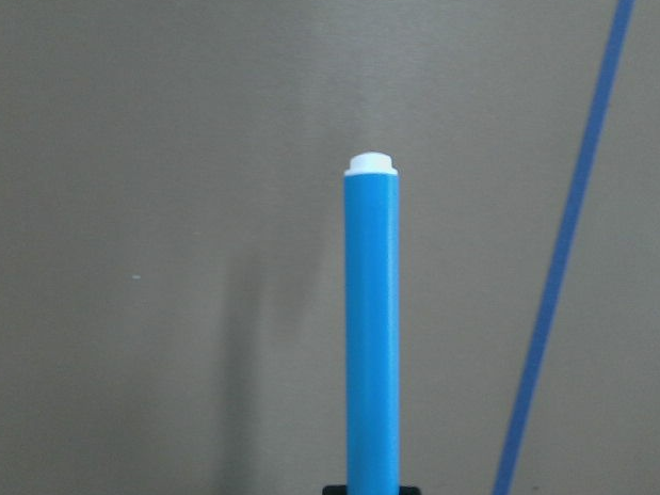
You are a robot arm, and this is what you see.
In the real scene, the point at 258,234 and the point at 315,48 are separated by 0.09 metres, point to point.
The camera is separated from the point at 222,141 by 0.23 metres.
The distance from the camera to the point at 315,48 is 0.24 metres.
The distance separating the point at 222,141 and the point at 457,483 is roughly 0.22 metres.
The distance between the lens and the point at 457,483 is 0.26 metres.
